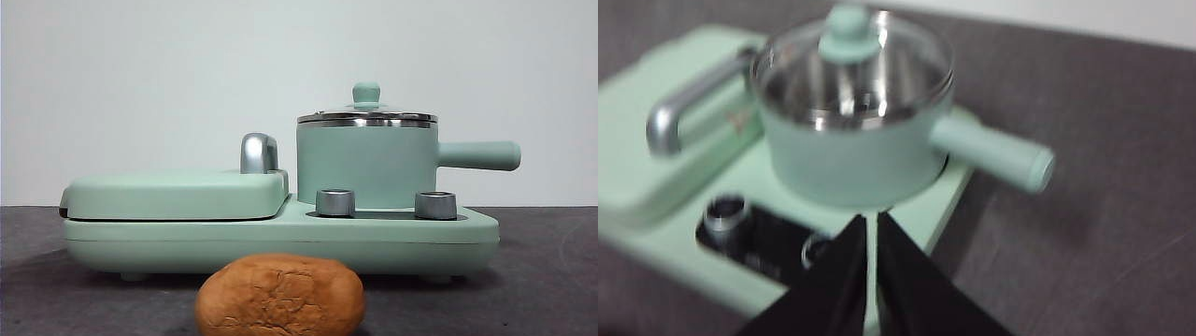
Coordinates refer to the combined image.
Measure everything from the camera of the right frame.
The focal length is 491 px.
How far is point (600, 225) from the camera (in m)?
0.375
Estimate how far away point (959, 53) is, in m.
0.675
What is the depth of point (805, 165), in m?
0.360
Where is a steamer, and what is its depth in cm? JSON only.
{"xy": [856, 148], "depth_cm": 33.5}
